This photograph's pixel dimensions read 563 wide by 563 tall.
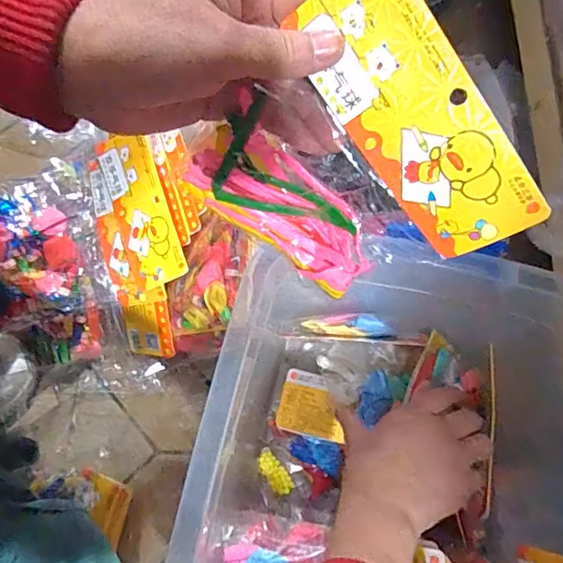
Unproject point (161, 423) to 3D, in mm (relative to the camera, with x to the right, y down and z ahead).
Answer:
(-122, 144, 515)

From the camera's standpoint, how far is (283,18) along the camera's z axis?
22.4 cm

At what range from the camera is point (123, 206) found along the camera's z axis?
0.475 m

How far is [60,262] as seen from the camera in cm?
46.1

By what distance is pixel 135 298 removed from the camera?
0.497 metres

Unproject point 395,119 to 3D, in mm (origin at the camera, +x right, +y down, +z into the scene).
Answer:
(55, -79, 234)

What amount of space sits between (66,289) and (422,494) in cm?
34.9

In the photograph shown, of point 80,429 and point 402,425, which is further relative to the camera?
point 80,429

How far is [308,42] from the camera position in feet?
0.720

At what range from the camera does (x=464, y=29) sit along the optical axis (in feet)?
2.216

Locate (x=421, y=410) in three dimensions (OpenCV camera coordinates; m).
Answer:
(0.111, 0.102, 0.392)

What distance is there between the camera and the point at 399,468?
35.7cm

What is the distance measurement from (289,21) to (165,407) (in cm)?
40.3

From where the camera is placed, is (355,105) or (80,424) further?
(80,424)

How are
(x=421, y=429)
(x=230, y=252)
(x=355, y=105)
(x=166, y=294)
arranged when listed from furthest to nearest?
1. (x=166, y=294)
2. (x=230, y=252)
3. (x=421, y=429)
4. (x=355, y=105)

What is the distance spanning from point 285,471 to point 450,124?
375 millimetres

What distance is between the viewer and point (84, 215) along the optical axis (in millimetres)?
490

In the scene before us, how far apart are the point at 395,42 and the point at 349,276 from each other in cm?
13.5

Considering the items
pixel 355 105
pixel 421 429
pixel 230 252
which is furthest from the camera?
pixel 230 252

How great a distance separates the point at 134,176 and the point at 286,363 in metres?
0.239

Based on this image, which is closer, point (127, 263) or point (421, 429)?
point (421, 429)

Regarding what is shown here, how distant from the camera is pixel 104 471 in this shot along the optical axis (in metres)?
0.503

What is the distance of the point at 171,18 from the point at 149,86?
0.096ft
